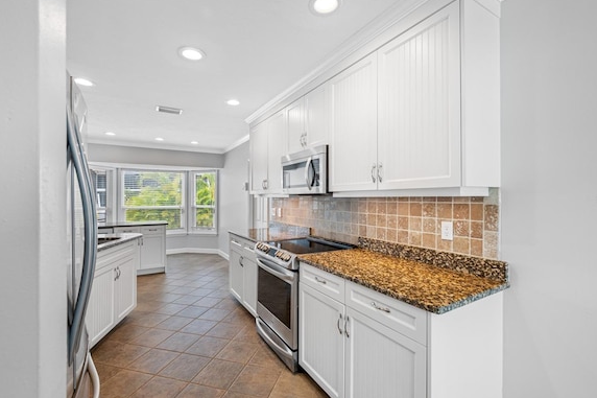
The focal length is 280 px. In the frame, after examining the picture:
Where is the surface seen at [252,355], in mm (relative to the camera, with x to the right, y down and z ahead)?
(-401, 1350, 2451)

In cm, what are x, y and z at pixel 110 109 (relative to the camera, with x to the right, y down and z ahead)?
(-233, -111, 351)

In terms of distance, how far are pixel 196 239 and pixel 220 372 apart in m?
4.93

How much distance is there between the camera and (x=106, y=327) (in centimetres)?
265

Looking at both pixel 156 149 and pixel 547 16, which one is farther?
pixel 156 149

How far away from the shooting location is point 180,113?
3.68 meters

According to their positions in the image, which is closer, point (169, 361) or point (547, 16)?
point (547, 16)

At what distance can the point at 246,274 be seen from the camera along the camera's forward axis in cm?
320

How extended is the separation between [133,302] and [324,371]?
94.2 inches

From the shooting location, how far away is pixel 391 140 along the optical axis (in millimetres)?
1743

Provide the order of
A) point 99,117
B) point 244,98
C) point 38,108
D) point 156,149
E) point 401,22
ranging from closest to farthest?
point 38,108 < point 401,22 < point 244,98 < point 99,117 < point 156,149

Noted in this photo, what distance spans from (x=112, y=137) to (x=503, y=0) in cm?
586

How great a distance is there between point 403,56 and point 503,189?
3.06 ft

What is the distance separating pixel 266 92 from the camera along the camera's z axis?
292 centimetres

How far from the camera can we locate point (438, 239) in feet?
6.03

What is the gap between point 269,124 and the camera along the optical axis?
3314 mm

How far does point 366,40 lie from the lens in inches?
73.8

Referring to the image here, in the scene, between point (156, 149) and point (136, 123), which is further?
point (156, 149)

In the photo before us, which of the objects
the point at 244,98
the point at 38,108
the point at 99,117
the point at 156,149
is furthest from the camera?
the point at 156,149

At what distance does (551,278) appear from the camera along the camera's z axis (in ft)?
4.48

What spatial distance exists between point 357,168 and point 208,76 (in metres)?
1.61

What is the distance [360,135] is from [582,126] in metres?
1.11

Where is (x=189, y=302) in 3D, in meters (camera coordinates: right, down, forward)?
(-1.42, 1.35, 3.71)
